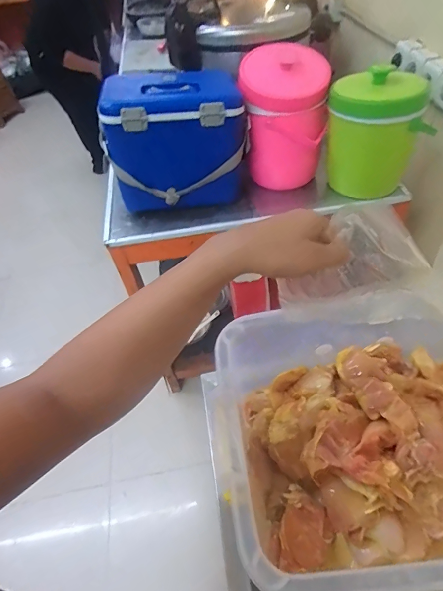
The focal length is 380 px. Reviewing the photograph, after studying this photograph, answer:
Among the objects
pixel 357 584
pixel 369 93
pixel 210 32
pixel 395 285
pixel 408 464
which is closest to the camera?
pixel 357 584

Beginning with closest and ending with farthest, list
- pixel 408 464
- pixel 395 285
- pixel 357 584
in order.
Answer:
pixel 357 584, pixel 395 285, pixel 408 464

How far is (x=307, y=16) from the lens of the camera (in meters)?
0.991

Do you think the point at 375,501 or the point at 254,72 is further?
the point at 254,72

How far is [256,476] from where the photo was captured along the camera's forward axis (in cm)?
49.1

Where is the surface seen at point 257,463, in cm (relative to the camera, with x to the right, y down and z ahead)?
(4.7, 21.8, 49.6)

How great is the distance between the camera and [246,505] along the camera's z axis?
345mm

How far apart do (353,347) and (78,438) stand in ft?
1.168

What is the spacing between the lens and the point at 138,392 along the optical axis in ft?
1.228

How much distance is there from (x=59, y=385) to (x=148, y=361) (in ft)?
0.262

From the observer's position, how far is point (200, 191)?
955mm

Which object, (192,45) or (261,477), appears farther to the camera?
(192,45)

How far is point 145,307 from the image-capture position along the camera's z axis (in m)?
0.354

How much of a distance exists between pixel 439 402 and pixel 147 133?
0.757 metres

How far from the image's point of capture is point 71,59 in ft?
6.375

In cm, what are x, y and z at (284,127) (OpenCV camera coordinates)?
(15.5, -41.1, 91.2)

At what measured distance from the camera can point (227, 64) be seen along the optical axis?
100.5cm

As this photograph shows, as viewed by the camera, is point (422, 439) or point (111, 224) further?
point (111, 224)

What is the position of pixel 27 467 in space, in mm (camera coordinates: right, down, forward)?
(-162, 144, 325)

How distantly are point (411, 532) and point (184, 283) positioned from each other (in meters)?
0.390

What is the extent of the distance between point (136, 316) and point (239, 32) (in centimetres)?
91.7

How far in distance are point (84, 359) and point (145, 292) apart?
8.2cm

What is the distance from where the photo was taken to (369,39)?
1.264 m
